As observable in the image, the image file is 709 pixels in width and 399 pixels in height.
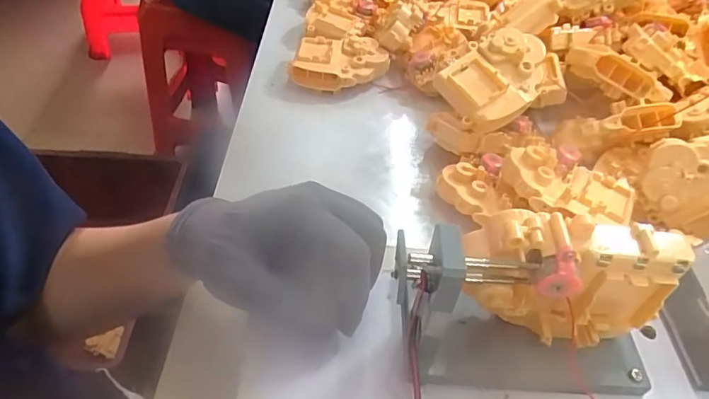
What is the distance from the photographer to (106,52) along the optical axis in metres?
1.798

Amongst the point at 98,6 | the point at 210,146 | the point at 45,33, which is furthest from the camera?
the point at 45,33

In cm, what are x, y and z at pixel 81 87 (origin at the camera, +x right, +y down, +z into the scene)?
(-105.6, -43.4, 192.5)

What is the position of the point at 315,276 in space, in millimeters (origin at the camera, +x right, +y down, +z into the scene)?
(-20, 40, 257)

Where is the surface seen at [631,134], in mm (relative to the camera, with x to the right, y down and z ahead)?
(235, -56, 422)

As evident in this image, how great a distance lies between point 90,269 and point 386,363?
218 millimetres

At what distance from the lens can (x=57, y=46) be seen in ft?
6.529

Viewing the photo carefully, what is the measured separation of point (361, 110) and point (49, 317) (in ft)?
1.087

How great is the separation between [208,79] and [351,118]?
1.272m

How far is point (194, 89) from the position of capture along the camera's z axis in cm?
170.7

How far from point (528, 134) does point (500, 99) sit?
0.052 m

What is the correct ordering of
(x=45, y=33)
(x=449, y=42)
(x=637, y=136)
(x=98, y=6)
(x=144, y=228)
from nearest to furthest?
(x=144, y=228) < (x=637, y=136) < (x=449, y=42) < (x=98, y=6) < (x=45, y=33)

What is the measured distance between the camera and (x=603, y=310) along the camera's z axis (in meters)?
0.243

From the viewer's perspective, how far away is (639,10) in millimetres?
518

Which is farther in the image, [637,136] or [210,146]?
[210,146]

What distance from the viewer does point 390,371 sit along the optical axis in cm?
25.3

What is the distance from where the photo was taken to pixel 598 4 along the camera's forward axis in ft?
1.628

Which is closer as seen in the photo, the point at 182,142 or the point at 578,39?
the point at 578,39

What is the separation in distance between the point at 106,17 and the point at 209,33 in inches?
32.24

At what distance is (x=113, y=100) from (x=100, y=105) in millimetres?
68

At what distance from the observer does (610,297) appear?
0.759 ft

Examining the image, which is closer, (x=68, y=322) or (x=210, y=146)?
(x=68, y=322)

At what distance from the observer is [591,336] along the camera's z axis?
24.6 centimetres
